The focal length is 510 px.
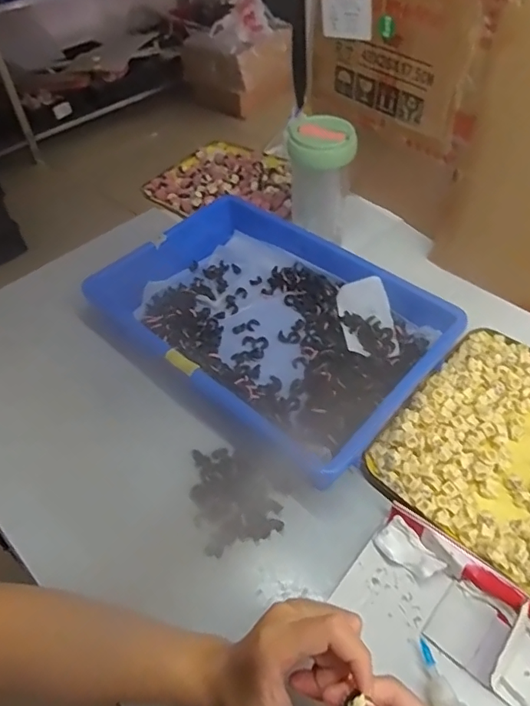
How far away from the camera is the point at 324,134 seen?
0.606m

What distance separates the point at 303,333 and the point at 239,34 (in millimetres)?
2481

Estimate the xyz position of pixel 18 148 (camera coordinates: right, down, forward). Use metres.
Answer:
(-1.097, -0.912, 2.272)

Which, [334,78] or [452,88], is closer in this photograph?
[452,88]

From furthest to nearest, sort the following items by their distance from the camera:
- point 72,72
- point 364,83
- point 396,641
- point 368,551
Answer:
point 72,72 > point 364,83 > point 368,551 > point 396,641

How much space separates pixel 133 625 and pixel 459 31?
614 mm

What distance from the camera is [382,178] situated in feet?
3.334

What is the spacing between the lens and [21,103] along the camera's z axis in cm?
222.1

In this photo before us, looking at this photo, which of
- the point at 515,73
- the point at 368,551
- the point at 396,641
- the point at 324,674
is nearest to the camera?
the point at 324,674

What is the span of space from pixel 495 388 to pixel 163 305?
0.390m

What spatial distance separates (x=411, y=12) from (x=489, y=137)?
0.161 metres

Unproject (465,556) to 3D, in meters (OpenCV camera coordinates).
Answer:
(0.162, 0.163, 0.415)

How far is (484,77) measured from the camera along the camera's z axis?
518mm

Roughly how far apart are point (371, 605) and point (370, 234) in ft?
1.599

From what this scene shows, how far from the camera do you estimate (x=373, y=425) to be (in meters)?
0.461

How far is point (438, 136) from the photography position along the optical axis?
0.594 meters

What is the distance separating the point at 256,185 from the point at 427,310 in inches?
14.47

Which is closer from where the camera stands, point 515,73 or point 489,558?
point 489,558

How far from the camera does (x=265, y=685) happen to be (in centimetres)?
31.4

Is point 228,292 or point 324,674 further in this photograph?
point 228,292

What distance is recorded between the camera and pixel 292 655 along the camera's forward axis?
0.312 metres

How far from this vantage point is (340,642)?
30.0cm

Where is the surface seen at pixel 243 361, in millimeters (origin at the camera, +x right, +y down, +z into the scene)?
(-24, 9, 576)
